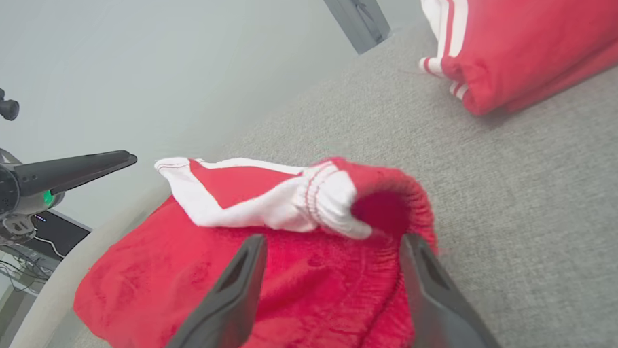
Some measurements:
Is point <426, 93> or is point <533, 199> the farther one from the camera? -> point <426, 93>
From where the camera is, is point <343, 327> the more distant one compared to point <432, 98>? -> No.
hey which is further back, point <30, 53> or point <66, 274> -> point <30, 53>
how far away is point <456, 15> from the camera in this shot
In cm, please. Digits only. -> 19.8
